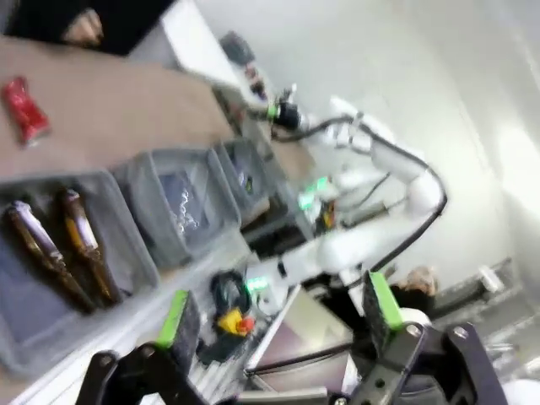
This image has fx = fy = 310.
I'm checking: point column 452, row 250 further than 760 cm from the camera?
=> no
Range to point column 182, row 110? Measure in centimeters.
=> Estimated at 91.5 cm.
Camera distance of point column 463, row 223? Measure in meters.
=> Estimated at 3.403 m.
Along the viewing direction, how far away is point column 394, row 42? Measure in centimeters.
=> 310.6 cm or so.
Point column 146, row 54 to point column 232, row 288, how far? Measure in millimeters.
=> roughly 1007 mm
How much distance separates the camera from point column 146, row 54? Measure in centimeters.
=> The depth is 111.6 cm.
